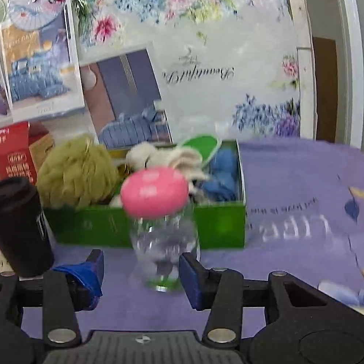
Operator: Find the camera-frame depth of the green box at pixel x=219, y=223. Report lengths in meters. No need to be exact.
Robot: 0.31 m.
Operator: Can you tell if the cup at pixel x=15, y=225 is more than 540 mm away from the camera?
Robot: No.
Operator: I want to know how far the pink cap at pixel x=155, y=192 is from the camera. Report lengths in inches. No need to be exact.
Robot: 9 in.
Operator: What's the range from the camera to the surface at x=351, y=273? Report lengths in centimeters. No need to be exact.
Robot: 26 cm.
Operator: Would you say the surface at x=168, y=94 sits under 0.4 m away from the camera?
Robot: No.
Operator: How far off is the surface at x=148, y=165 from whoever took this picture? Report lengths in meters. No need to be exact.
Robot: 0.35 m.
